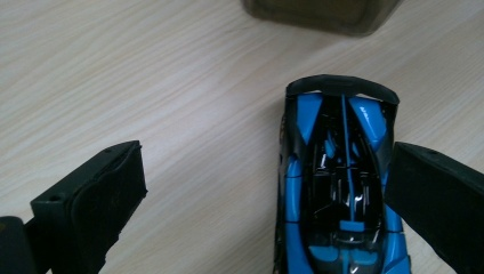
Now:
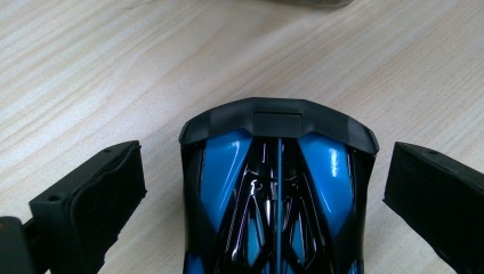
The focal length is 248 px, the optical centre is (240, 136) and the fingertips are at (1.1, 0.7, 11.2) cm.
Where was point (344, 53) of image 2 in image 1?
[370, 62]
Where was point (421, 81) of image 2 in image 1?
[423, 81]
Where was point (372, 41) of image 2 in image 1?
[389, 56]
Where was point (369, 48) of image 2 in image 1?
[387, 60]
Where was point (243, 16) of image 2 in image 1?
[303, 38]
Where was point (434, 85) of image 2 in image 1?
[431, 83]
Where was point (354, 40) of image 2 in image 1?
[376, 55]
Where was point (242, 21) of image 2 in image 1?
[303, 41]
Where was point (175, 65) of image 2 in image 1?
[261, 65]
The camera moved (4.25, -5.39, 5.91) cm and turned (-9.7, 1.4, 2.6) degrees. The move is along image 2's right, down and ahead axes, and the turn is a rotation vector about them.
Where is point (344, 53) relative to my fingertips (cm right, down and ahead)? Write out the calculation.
Match in image 1: (370, 62)
Lens distortion: small
With the camera's turn undone = (370, 62) rotated by (9.7, -1.4, -2.6) degrees = (367, 8)
Parallax in y = 8 - 53 = -45 px
Pixels from centre = 8 - 136 = -128 px
Depth = (focal length × move down - pixels from centre × move ahead) / parallax = (248 × (-5.39) - (-128) × 5.91) / (-45) = (-1336.72 - (-756.48)) / (-45) = -580.24 / (-45) = 12.9 cm
Right of the camera = (x - centre x) × depth / focal length = (344 - 240) × 12.9 / 248 = 5.4 cm
Down from the camera = (y - centre y) × depth / focal length = (53 - 136) × 12.9 / 248 = -4.3 cm
From the fingertips = (right, down, depth) - fingertips = (5.4, -4.3, 12.9) - (1.1, 0.7, 11.2) = (4.3, -5.0, 1.7) cm
If I closed now, would that point be between the fingertips? no
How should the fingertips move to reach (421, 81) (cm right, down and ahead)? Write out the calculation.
Match in image 1: (423, 81)
Lens distortion: small
With the camera's turn undone = (423, 81) rotated by (9.7, -1.4, -2.6) degrees = (420, 28)
Parallax in y = 28 - 81 = -53 px
Pixels from centre = 28 - 136 = -108 px
Depth = (focal length × move down - pixels from centre × move ahead) / parallax = (248 × (-5.39) - (-108) × 5.91) / (-53) = (-1336.72 - (-638.28)) / (-53) = -698.44 / (-53) = 13.2 cm
Right of the camera ≈ 9.8 cm
Down from the camera ≈ -3.0 cm
From the fingertips = (right, down, depth) - fingertips = (9.8, -3.0, 13.2) - (1.1, 0.7, 11.2) = (8.7, -3.7, 2.0) cm
If I closed now, would that point be between the fingertips? no
